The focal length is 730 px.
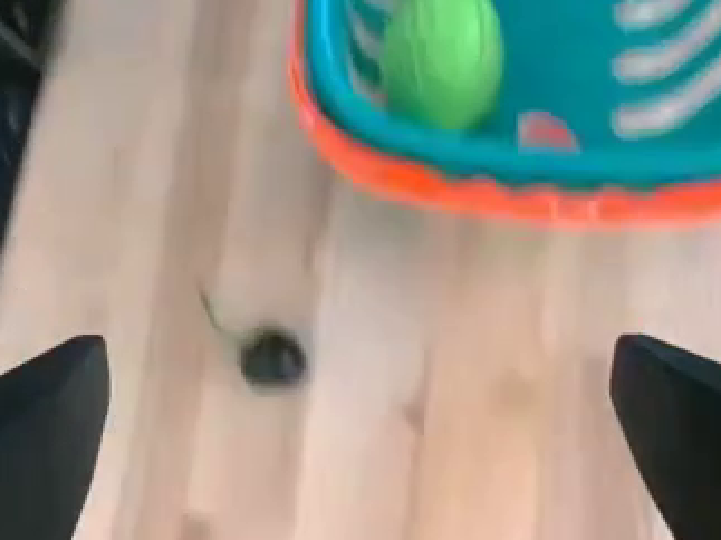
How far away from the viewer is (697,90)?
0.29m

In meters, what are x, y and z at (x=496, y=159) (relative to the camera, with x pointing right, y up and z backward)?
(0.040, 0.033, -0.219)

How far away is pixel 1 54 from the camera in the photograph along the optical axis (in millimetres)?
299

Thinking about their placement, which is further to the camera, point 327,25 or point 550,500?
point 550,500

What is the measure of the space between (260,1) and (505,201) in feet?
0.58

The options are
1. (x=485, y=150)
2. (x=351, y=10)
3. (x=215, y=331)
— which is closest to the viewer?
(x=485, y=150)

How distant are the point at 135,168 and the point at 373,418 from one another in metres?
0.15

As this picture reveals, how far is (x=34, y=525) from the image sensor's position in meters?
0.08

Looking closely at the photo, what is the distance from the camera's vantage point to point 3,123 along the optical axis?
12.61 inches

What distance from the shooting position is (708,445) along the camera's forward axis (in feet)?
0.30

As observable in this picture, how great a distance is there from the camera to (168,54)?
0.33 m

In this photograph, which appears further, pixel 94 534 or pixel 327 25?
pixel 94 534

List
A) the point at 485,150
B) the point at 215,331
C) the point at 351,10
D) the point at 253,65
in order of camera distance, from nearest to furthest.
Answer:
the point at 485,150
the point at 351,10
the point at 215,331
the point at 253,65

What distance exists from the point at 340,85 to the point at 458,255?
0.361 ft

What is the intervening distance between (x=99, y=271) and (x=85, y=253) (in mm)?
10

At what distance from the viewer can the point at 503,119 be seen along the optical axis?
31.7cm

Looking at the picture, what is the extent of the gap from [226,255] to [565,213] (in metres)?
0.14

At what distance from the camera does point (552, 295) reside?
30.2 cm

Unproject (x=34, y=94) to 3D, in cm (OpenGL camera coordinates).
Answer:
(-15.0, 8.1, -32.3)

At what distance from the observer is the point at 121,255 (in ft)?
1.01

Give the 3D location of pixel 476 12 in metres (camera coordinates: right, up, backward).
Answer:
(0.044, 0.099, -0.278)

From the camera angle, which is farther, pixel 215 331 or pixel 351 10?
pixel 215 331
